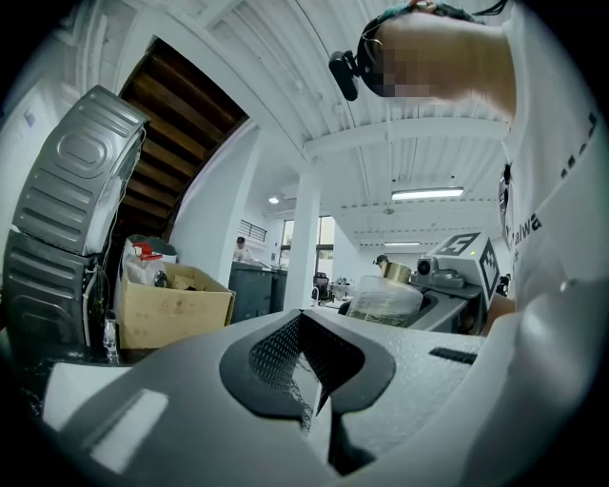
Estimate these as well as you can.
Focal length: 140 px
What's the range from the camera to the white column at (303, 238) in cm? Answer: 167
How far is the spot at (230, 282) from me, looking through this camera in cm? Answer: 115
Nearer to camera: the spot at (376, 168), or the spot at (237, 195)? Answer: spot at (237, 195)
